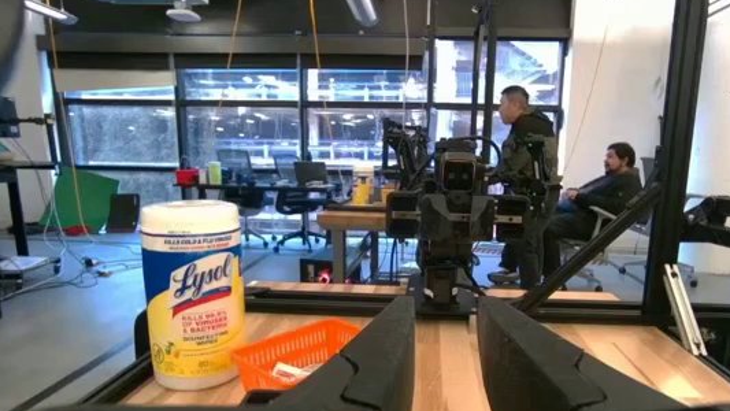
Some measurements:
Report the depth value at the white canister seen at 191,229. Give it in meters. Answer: 0.493
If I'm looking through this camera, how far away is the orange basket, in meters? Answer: 0.573
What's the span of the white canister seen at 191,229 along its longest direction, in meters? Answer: 0.221
